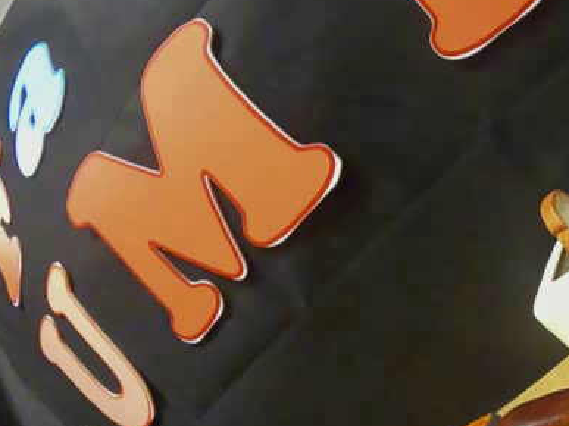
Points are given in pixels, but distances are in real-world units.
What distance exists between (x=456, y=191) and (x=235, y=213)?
260 millimetres

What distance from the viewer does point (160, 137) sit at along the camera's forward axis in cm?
59.8

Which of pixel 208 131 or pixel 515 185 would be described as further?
pixel 208 131

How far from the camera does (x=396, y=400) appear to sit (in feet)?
1.839

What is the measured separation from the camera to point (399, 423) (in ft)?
1.873

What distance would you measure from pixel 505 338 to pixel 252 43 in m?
0.495

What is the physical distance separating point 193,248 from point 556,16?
519 millimetres

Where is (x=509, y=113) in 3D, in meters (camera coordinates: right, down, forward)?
(0.223, -0.118, 0.429)

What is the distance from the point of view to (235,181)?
55.8 cm

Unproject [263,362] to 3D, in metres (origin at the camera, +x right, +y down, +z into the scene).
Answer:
(-0.042, 0.215, 0.602)

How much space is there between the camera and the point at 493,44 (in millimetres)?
420

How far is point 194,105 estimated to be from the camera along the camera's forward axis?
0.569 metres

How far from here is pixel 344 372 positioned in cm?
56.9

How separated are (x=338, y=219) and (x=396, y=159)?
0.099m

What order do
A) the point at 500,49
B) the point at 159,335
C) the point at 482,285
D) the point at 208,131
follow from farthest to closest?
the point at 159,335
the point at 208,131
the point at 482,285
the point at 500,49

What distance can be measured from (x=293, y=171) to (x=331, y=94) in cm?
10.2

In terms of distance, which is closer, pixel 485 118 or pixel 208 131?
pixel 485 118

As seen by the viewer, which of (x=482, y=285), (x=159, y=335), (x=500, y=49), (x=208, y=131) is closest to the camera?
(x=500, y=49)

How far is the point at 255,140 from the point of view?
540 millimetres

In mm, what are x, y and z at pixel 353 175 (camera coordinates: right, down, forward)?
(75, -45, 505)

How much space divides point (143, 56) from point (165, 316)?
0.388 meters

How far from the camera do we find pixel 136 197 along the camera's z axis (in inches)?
24.78
